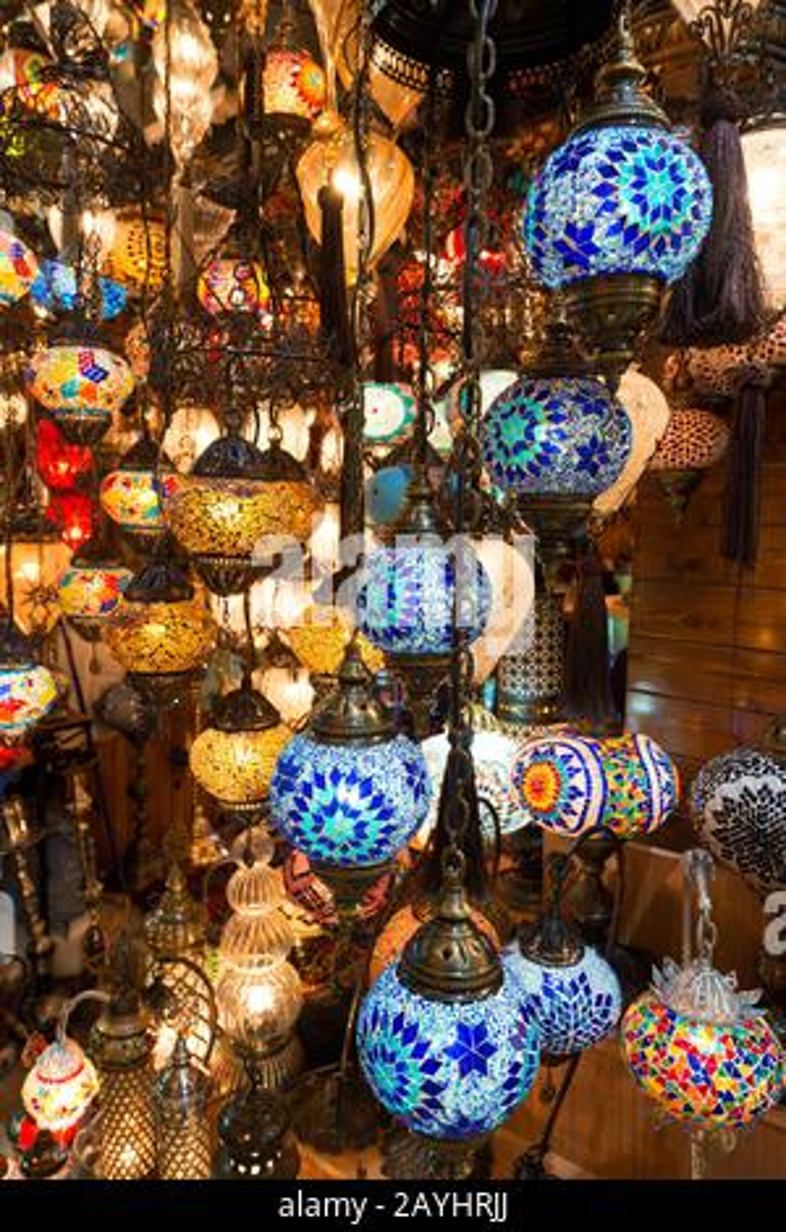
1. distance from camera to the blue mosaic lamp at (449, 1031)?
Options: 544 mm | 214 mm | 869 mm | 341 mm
869 mm
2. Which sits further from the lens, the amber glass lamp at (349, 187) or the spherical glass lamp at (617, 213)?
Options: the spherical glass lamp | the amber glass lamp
the amber glass lamp
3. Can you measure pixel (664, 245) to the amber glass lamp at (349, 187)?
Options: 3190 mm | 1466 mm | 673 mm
673 mm
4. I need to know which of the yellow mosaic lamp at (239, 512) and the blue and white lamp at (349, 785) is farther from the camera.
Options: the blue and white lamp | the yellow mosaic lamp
the yellow mosaic lamp
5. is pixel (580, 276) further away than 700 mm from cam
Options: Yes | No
Yes
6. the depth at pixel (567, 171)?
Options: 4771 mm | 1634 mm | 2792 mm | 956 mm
956 mm
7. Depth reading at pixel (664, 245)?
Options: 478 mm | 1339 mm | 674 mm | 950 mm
950 mm
